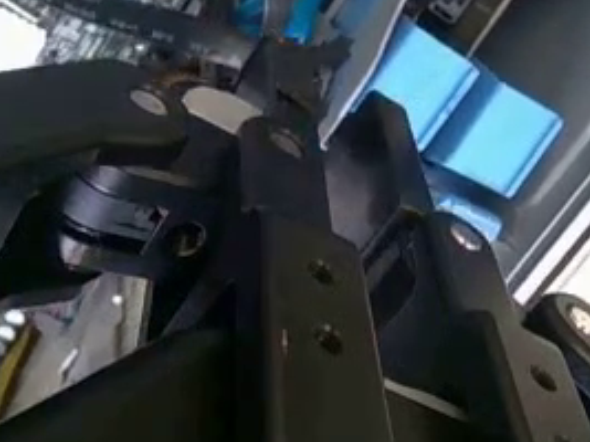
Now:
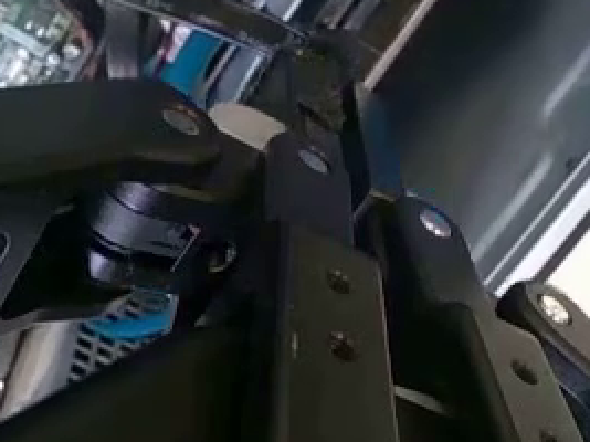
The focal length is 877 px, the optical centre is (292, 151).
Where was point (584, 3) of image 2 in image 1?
out of view
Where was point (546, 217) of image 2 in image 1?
out of view
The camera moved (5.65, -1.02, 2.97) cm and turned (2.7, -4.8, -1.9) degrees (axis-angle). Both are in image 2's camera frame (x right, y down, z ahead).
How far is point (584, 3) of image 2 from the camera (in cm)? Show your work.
Same point in image 1: out of view, so can't triangulate
Depth by eye: about 22.6 cm
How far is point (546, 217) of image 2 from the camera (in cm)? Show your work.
Same point in image 1: out of view, so can't triangulate
Depth by eye: about 18.8 cm
